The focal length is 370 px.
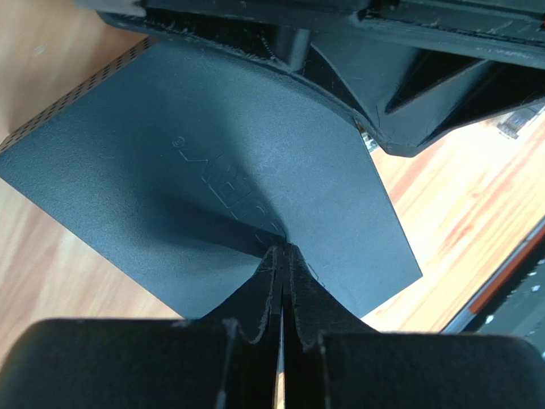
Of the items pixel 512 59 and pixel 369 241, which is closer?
pixel 512 59

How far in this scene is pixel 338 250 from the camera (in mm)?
161

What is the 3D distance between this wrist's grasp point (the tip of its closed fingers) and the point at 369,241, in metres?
0.043

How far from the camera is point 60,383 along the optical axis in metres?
0.030

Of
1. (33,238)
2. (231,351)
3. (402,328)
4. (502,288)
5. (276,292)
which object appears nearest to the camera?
(231,351)

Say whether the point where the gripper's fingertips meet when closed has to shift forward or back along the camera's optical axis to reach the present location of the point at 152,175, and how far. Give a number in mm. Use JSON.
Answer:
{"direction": "back", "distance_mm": 27}

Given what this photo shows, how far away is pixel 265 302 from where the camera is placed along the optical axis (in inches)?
3.51

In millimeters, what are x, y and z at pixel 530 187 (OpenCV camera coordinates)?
(158, -11, 219)

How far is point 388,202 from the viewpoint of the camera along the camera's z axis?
0.156 metres

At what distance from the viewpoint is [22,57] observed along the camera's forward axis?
113 millimetres

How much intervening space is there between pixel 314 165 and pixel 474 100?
56 mm

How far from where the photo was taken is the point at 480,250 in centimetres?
23.5

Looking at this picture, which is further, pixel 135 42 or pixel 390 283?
pixel 390 283

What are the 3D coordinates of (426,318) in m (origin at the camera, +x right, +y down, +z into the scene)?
(0.109, 0.081, 0.256)

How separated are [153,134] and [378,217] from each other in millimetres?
98

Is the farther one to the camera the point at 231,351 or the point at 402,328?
the point at 402,328

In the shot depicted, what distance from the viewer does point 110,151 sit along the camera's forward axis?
0.375ft

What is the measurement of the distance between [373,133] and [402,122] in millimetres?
10

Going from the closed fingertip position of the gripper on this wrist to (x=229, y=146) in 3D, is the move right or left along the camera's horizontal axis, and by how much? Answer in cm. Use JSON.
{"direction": "left", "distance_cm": 1.8}

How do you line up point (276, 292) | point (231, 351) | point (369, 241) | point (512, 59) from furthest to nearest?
point (369, 241) > point (276, 292) > point (512, 59) > point (231, 351)

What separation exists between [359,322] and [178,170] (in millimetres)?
76

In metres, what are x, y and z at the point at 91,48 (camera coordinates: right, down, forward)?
(-0.057, -0.049, 0.117)

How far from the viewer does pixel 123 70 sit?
104mm

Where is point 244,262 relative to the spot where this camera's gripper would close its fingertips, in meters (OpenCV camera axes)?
(-0.015, 0.003, 0.001)

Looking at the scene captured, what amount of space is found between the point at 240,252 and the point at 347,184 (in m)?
0.050

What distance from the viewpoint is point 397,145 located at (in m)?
0.137

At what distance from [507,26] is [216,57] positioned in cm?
7.4
